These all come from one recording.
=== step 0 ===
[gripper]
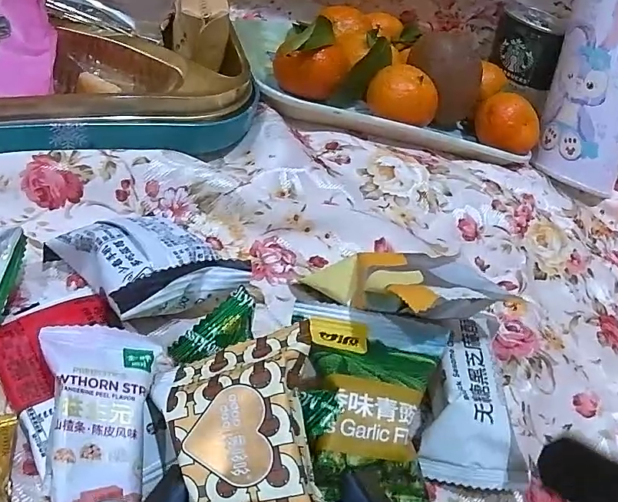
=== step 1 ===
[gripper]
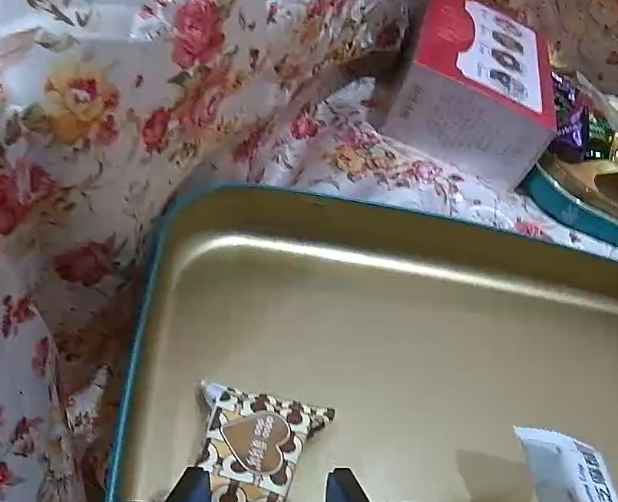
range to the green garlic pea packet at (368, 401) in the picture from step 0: 16.7 centimeters.
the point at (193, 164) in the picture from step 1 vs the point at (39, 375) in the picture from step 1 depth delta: 5.0 centimeters.
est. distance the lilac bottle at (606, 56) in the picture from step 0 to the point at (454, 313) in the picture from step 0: 24.3 centimeters.
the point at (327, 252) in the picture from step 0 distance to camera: 24.3 centimeters.
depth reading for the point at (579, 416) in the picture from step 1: 25.4 centimeters.
